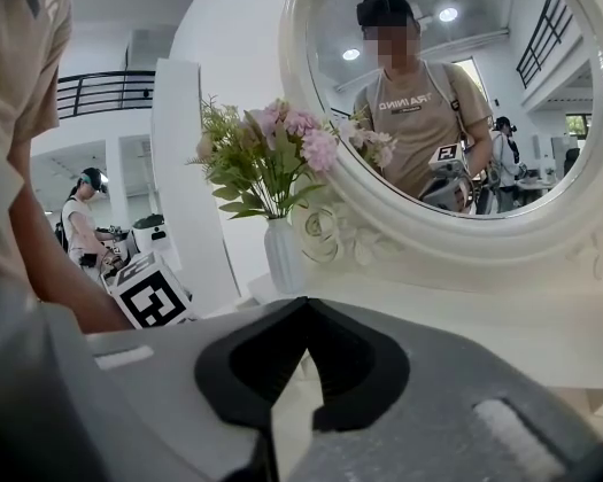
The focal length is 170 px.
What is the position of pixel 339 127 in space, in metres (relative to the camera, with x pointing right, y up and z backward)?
(0.040, 0.118, -0.157)

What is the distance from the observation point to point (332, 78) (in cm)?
21.1

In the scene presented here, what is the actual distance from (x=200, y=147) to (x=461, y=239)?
1.230 feet

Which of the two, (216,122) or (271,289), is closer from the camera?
(216,122)

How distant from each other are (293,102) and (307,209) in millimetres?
193

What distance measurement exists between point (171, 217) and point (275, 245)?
0.739 metres

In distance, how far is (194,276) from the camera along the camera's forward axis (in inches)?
32.47

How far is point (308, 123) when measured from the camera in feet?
0.526

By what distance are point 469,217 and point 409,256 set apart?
0.299 ft

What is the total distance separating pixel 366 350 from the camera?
63 mm

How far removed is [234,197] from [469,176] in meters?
0.346

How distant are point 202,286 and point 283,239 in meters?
0.813

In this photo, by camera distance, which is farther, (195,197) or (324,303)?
(195,197)

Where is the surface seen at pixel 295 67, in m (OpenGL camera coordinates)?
(-0.013, 0.298, -0.213)

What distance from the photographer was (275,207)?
257 millimetres

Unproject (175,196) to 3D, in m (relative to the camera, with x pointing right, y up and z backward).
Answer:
(-0.606, 0.194, -0.714)

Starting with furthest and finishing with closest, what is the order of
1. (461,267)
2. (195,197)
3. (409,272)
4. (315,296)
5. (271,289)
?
(195,197) → (271,289) → (315,296) → (409,272) → (461,267)

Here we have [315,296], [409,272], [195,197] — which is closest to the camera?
[409,272]

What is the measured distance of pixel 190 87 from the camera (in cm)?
63.4

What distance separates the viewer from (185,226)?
2.515 feet

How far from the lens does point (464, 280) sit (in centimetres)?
16.7

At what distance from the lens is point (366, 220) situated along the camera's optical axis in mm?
247

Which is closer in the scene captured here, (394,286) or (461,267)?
(461,267)
